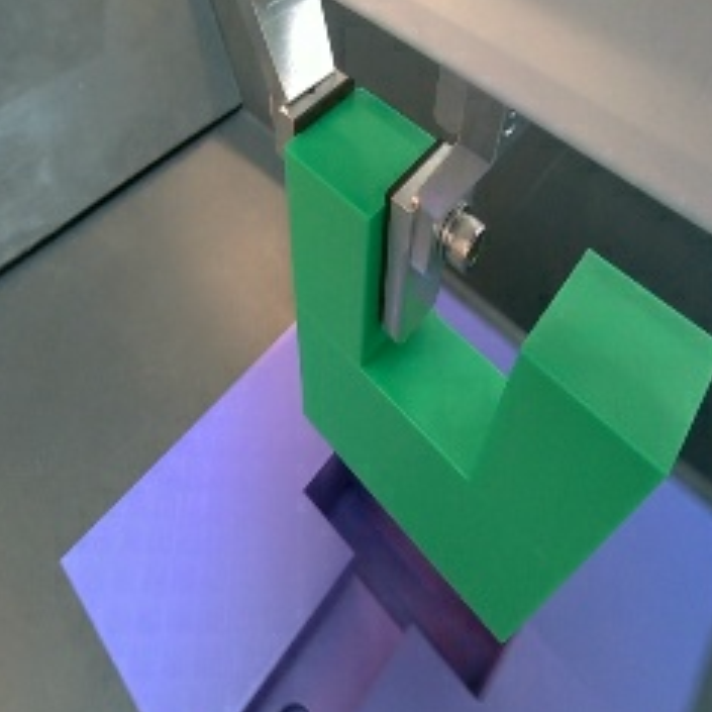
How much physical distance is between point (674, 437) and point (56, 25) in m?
0.481

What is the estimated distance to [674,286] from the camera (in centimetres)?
28.6

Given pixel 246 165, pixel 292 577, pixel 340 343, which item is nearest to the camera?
pixel 340 343

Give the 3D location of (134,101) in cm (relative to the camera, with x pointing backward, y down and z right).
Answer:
(-41.8, -17.2, -19.9)

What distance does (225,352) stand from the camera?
33.6cm

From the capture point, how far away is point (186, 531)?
0.220 m

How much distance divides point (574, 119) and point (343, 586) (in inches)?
7.83

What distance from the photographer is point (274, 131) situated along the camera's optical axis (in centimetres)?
45.8

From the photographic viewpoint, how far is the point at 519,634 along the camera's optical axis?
205mm

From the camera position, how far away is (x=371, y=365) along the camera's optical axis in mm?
154

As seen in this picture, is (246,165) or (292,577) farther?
(246,165)

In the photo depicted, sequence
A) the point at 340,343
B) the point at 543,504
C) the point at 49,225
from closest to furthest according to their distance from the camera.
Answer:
the point at 543,504, the point at 340,343, the point at 49,225

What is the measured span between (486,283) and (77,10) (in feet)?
1.258

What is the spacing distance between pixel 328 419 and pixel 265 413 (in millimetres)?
75

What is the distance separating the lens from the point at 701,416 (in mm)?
290

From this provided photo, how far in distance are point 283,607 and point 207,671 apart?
36 millimetres

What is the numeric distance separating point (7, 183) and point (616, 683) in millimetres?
468

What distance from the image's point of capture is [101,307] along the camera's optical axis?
351 mm

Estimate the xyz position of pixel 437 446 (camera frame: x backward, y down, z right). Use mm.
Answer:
(-144, 21, 25)

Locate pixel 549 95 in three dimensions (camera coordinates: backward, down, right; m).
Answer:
(-0.070, -0.028, 0.028)

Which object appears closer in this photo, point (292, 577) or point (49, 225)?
point (292, 577)

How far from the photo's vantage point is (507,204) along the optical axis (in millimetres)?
348

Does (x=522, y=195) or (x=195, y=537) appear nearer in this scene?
(x=195, y=537)
